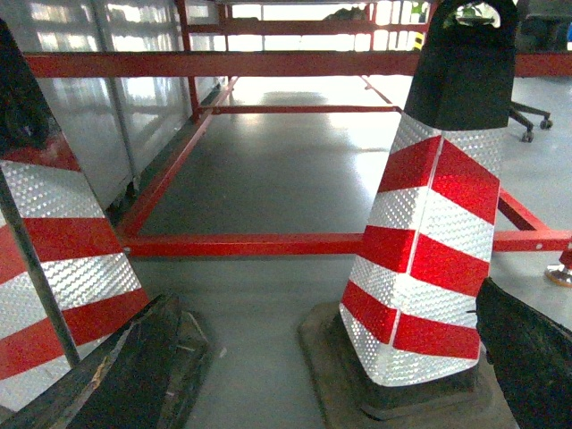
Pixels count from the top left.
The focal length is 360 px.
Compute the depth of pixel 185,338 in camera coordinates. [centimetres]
Around 71.0 centimetres
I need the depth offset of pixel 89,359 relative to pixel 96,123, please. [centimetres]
Around -96.8 centimetres
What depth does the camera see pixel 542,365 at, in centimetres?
Around 7.6 centimetres
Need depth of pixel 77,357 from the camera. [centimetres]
Around 46.9 centimetres
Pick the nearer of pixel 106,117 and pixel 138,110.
Pixel 106,117
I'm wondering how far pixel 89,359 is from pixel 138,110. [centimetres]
Around 141.4 centimetres
